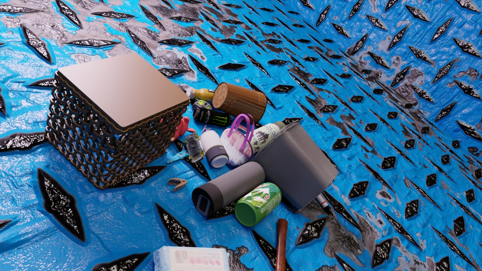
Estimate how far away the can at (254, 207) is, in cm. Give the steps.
Edge pixels: (237, 219), (279, 188)
Actual size ≈ 15.0 cm
Size in pixels = sqrt((279 - 237)^2 + (219 - 188)^2) = 52 px
Focal length ≈ 350 px
Depth = focal length * actual size / size in pixels = 350 * 15.0 / 52 = 101.0 cm
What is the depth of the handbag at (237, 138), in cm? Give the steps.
Edge pixels: (239, 114), (236, 167)
Actual size ≈ 17.1 cm
Size in pixels = sqrt((239 - 236)^2 + (167 - 114)^2) = 53 px
Depth = focal length * actual size / size in pixels = 350 * 17.1 / 53 = 112.9 cm
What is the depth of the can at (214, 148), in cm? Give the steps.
Edge pixels: (205, 130), (222, 166)
Actual size ≈ 12.7 cm
Size in pixels = sqrt((222 - 205)^2 + (166 - 130)^2) = 40 px
Depth = focal length * actual size / size in pixels = 350 * 12.7 / 40 = 111.1 cm
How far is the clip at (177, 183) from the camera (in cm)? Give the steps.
Edge pixels: (172, 190), (187, 181)
Actual size ≈ 4.8 cm
Size in pixels = sqrt((187 - 172)^2 + (190 - 181)^2) = 17 px
Depth = focal length * actual size / size in pixels = 350 * 4.8 / 17 = 98.8 cm
